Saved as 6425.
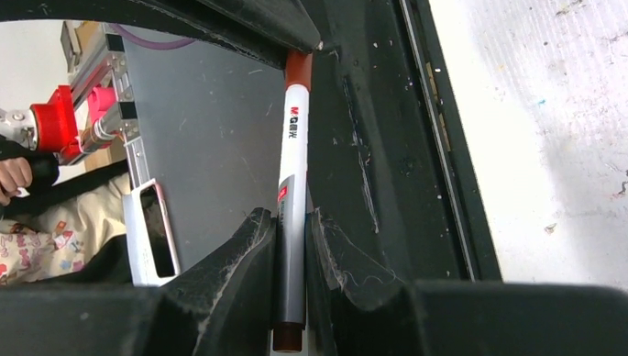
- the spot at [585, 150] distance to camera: 232 millimeters
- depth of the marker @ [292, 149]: 149 millimeters
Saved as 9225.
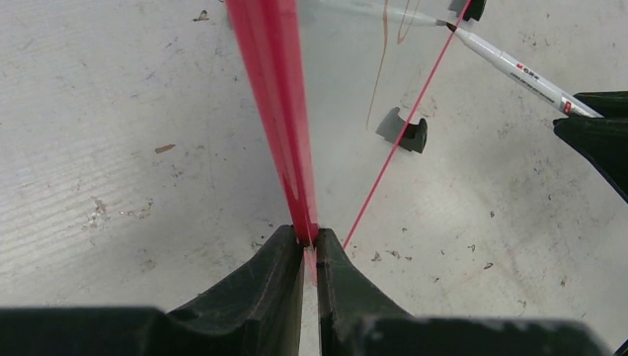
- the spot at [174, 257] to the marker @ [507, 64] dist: 231 millimeters
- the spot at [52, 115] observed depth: 245 millimeters
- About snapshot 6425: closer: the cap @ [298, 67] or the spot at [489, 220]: The cap @ [298, 67]
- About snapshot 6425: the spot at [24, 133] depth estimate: 799 millimeters
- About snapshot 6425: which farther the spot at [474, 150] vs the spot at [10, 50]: The spot at [10, 50]
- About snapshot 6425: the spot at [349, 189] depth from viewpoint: 357 millimeters
